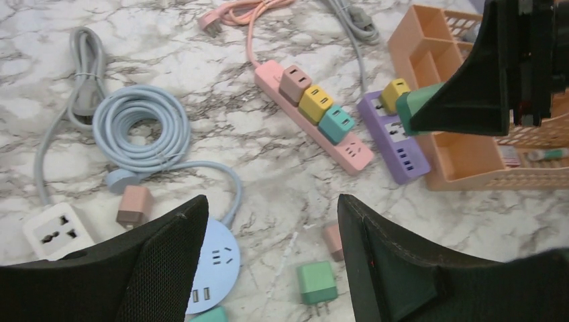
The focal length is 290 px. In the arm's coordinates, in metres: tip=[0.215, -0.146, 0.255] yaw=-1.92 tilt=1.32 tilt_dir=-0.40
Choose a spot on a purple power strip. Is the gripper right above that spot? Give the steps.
Purple power strip: at (398, 147)
Spot straight below the gripper: (240, 260)
Gap right in the image ≈ 0.232 m
Gap up in the image ≈ 0.170 m
Image right, in the arm's axes = (cos(yaw), sin(yaw)) = (cos(-1.92), sin(-1.92)) = (-0.342, -0.940)
Image up, in the arm's axes = (-sin(yaw), cos(yaw)) = (0.940, -0.342)
Move = gap right × image right + gap up × image up = 0.232 × (-0.342, -0.940) + 0.170 × (0.940, -0.342) = (0.080, -0.276) m
New position = tip + move = (0.215, -0.146) + (0.080, -0.276) = (0.295, -0.422) m
Distance to move = √(0.080² + (-0.276)²) = 0.287 m
Lined up (within 0.02 m)? 0.287 ≥ 0.02, so no
